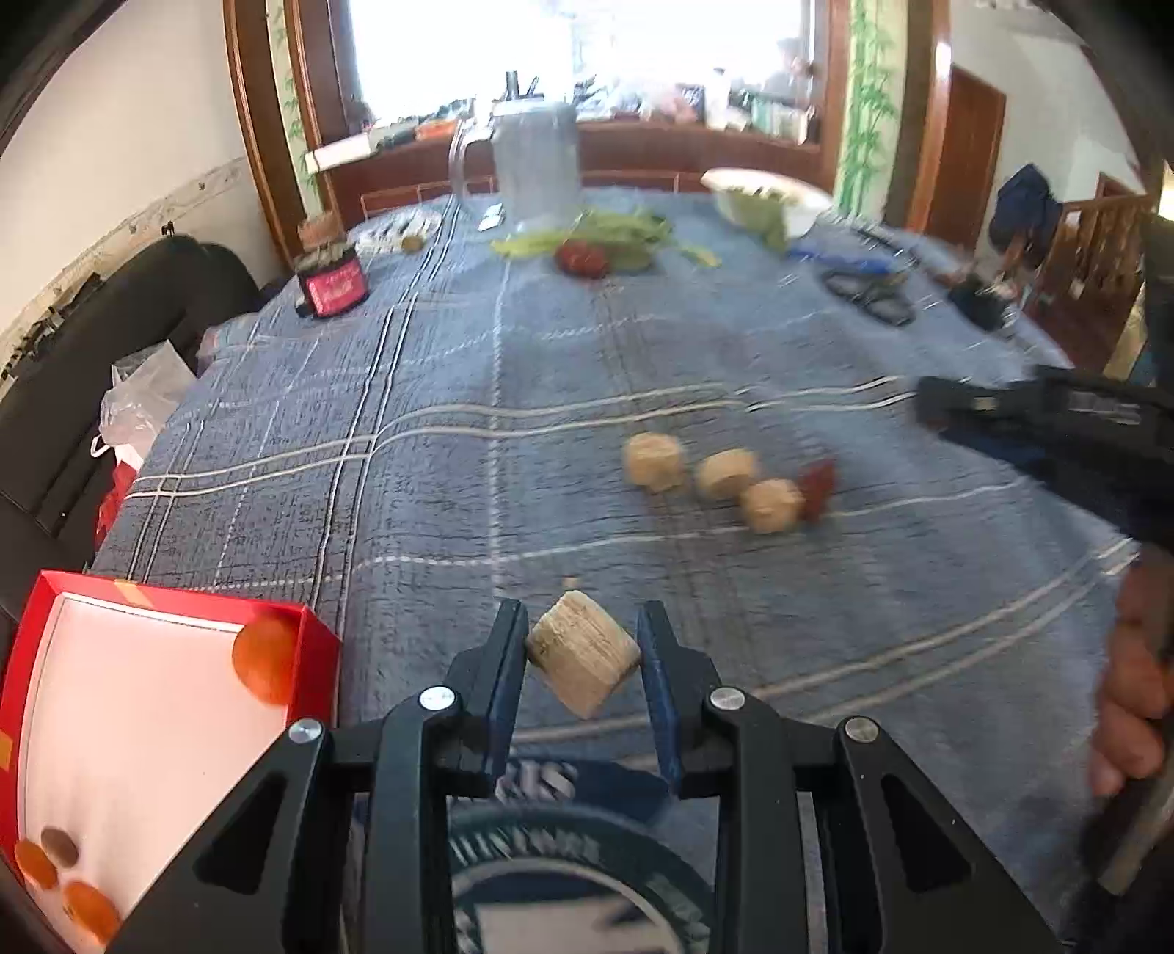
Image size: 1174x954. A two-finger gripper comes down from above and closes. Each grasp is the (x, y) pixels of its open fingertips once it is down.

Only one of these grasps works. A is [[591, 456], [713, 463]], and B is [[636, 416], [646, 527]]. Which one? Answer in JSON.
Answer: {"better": "B", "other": "blocked"}

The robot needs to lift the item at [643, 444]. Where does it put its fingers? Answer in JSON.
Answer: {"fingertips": [[613, 494], [684, 436]]}

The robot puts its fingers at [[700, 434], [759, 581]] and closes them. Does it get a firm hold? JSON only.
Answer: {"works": true}

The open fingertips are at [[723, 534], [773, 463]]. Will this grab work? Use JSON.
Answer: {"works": true}

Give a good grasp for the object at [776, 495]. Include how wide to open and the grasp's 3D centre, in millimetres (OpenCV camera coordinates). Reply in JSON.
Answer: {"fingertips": [[762, 456], [790, 551]], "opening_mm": 51, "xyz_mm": [82, 2, 182]}

